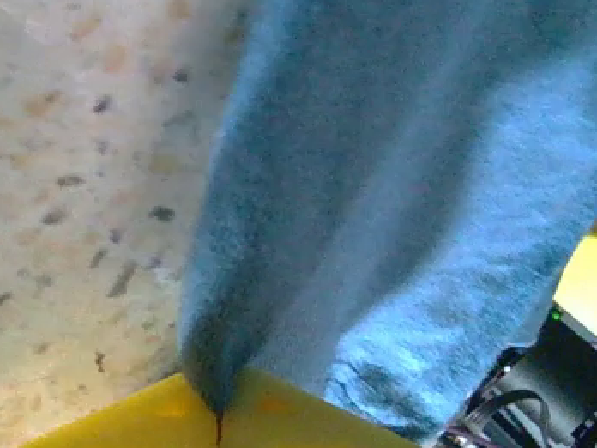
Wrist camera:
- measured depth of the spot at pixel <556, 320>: 18.1 in.
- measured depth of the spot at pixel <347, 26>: 2.9 in.
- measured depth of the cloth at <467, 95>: 4.3 in.
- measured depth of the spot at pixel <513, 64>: 4.5 in.
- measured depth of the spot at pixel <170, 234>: 3.1 in.
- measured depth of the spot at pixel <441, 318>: 5.7 in.
